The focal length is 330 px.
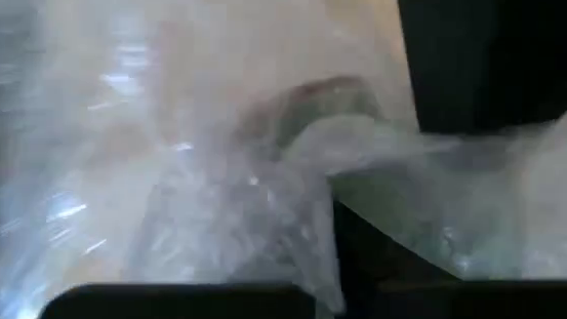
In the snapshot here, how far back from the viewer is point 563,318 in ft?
0.114

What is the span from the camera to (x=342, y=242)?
77mm

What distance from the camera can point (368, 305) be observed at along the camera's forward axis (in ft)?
0.203

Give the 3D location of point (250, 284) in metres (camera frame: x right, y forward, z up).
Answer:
(-0.003, 0.035, -0.013)

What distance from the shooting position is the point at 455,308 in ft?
0.119

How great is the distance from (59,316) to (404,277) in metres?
0.051

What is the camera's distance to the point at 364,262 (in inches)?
2.57

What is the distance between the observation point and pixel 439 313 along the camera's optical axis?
39 millimetres

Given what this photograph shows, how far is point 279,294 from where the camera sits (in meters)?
0.034

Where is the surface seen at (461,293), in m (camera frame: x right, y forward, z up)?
(0.019, 0.035, -0.014)

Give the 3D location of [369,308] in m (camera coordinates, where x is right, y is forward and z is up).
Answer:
(0.016, 0.061, -0.027)

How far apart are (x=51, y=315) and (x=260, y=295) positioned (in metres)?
0.022

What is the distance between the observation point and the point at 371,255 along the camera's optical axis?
67 mm

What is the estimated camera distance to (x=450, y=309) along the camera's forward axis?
0.037m
